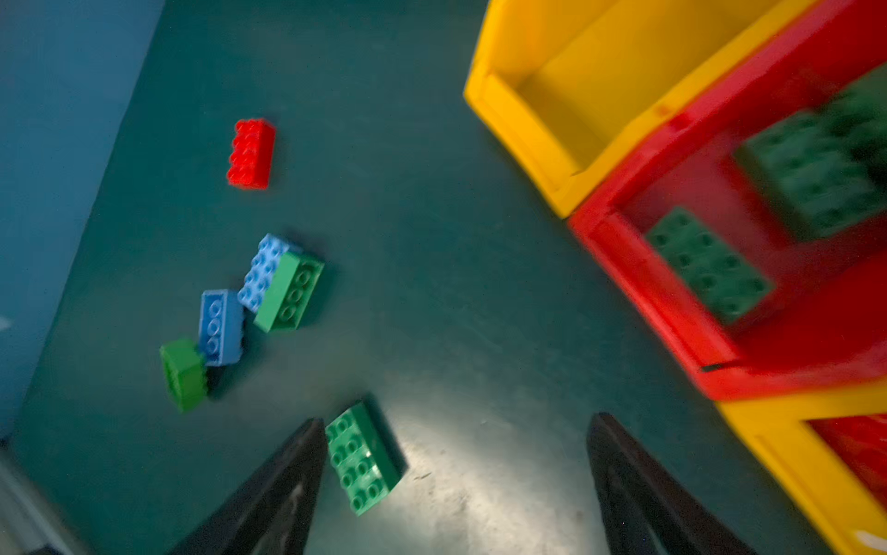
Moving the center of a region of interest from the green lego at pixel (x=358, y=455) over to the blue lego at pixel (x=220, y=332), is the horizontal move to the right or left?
left
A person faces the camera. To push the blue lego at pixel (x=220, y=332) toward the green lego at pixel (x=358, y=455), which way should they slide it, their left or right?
left
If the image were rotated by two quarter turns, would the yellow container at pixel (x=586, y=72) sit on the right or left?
left
